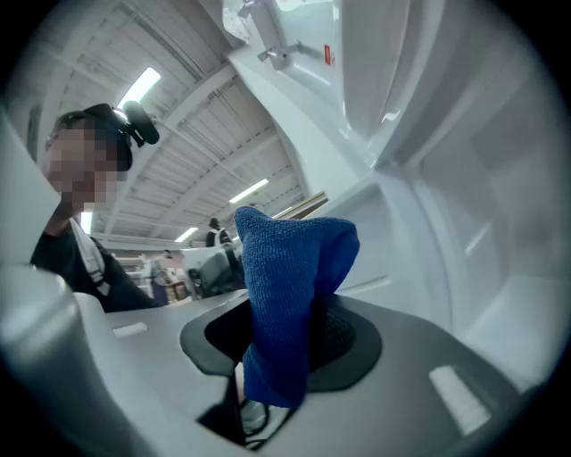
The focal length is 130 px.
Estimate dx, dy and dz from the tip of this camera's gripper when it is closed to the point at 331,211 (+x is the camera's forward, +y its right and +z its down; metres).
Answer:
(0.146, 0.097, -0.083)

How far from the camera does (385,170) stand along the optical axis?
148mm

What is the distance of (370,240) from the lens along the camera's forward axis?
0.763ft

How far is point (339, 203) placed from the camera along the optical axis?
0.233 metres

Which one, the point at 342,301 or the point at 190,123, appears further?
the point at 190,123

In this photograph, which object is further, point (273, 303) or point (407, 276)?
point (407, 276)

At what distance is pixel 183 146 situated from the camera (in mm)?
2040

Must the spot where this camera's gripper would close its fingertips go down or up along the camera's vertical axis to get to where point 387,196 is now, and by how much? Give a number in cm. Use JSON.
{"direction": "up", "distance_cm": 9.6}

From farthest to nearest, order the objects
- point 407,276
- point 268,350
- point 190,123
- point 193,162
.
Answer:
point 193,162
point 190,123
point 407,276
point 268,350

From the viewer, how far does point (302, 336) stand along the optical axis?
0.237 feet

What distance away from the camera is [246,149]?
272.7 cm

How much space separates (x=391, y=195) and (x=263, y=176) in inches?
167.62

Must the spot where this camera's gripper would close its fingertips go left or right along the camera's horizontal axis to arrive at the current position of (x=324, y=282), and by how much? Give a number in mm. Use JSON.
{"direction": "right", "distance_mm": 36}

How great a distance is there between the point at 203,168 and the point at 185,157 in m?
0.541

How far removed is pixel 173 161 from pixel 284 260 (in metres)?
3.428

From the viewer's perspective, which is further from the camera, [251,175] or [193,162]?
[251,175]

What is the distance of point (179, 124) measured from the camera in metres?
1.618

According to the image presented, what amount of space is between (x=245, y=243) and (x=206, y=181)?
11.905 ft

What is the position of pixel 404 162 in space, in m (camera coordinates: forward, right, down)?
(0.122, 0.145, -0.078)

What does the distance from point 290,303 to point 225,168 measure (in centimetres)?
341.3

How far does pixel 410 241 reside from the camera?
14.8 centimetres

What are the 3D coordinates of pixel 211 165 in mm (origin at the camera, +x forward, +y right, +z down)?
(2819, -1758, -1470)

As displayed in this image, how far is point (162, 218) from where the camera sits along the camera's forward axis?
3302 millimetres

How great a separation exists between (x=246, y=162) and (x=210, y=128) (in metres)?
1.292

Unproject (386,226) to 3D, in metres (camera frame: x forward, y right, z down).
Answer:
(0.187, 0.164, -0.002)

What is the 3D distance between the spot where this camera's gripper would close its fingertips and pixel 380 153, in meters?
0.186

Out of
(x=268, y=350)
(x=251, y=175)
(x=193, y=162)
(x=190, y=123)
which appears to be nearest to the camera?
(x=268, y=350)
